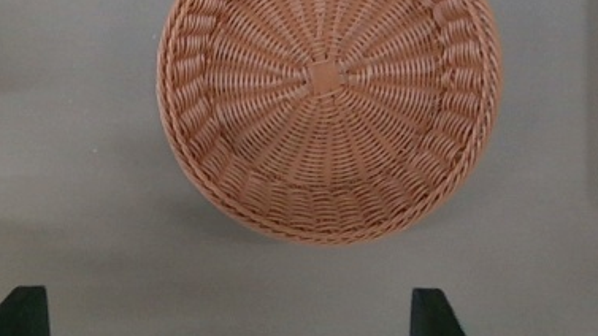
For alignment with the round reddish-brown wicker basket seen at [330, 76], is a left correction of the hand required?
No
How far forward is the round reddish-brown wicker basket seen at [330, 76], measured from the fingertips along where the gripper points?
409mm
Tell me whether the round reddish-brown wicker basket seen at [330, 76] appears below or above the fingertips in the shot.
Above
